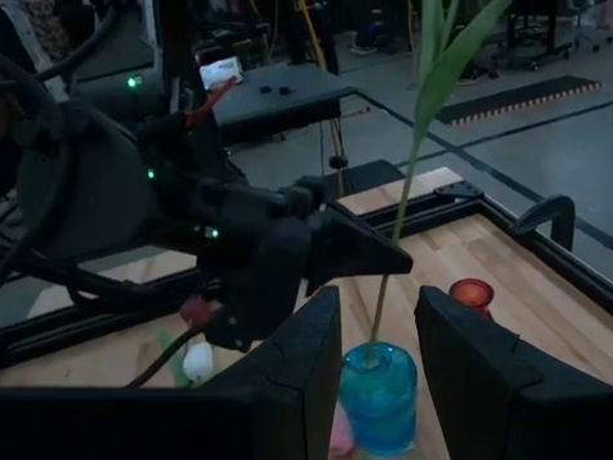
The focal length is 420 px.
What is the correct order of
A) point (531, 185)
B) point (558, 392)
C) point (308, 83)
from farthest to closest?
1. point (531, 185)
2. point (308, 83)
3. point (558, 392)

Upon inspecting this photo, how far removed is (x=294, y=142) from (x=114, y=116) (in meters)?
3.305

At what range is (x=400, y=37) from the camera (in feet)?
16.456

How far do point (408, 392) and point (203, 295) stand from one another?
0.354 m

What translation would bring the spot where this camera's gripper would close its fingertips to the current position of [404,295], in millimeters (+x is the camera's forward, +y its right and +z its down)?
(407, 104, 64)

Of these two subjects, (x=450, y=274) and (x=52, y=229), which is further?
(x=450, y=274)

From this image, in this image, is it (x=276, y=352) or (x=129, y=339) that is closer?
(x=276, y=352)

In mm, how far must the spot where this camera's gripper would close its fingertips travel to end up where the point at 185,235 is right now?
185

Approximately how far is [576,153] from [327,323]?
2.847m

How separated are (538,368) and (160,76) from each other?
28.3 cm

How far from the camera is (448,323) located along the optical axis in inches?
3.08

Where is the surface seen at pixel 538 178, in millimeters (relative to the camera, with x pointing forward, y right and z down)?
(2235, 1316, -295)

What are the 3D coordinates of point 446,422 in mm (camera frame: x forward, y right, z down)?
(81, 28, 39)

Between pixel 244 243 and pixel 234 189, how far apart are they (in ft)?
0.117

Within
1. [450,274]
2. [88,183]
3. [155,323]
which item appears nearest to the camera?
[88,183]

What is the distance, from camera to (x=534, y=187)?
85.39 inches

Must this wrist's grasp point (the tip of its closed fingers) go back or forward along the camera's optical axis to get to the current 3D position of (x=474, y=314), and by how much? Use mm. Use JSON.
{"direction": "back", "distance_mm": 25}

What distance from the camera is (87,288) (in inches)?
22.00

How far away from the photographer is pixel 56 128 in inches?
8.23

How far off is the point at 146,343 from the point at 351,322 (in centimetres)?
27.3

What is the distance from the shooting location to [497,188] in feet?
7.377

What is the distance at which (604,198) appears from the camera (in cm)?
193.2

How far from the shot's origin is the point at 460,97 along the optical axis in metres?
3.650

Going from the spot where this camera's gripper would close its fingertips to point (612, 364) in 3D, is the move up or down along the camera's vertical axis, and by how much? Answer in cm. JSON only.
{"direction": "down", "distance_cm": 10.9}

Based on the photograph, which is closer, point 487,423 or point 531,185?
point 487,423

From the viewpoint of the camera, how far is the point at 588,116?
8.967ft

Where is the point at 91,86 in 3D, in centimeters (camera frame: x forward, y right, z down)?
(28.0, -13.9, -9.3)
